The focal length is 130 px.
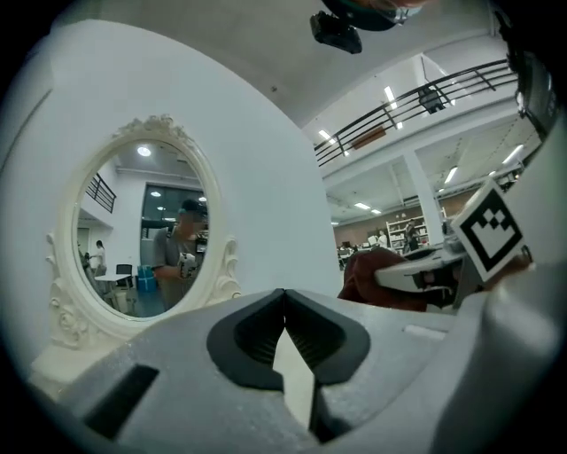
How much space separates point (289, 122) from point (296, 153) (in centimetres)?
37.9

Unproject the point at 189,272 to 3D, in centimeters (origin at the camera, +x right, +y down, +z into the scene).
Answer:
(-28.3, 14.7, 34.2)

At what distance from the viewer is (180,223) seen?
368 millimetres

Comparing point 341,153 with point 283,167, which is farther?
point 341,153

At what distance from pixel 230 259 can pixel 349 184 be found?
3.547 meters

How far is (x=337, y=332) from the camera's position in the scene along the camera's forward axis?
5.3 centimetres

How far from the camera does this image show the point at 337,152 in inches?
120.08

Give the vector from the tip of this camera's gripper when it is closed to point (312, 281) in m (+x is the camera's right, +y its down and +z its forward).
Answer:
(0.150, 0.260, 0.577)

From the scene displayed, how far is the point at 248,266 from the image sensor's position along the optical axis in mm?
471

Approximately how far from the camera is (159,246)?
1.044ft

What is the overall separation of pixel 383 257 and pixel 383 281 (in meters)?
0.035

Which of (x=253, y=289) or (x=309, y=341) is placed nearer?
(x=309, y=341)

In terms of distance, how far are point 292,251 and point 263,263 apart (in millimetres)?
178

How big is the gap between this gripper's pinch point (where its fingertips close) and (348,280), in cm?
14.0

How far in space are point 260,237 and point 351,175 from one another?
2916 millimetres

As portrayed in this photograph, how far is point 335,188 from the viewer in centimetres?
330.4

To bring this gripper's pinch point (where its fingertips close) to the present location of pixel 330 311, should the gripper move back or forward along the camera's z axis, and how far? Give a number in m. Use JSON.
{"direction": "back", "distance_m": 0.042}

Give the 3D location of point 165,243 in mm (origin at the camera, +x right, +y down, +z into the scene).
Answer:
(-359, 59, 328)

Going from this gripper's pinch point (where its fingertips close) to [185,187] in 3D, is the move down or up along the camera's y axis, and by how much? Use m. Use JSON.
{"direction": "up", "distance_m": 0.180}

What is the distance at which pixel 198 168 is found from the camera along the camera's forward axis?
411mm

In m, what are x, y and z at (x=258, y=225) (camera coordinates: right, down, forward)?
(-0.103, 0.007, 0.544)

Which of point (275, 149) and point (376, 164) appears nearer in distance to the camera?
point (275, 149)

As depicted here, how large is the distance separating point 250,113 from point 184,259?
845 millimetres

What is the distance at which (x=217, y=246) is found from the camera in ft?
1.321

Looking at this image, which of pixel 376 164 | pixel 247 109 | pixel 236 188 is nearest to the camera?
pixel 236 188

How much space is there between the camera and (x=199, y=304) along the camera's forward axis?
0.323m

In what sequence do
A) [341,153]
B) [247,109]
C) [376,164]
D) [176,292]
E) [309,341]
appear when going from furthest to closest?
[341,153]
[376,164]
[247,109]
[176,292]
[309,341]
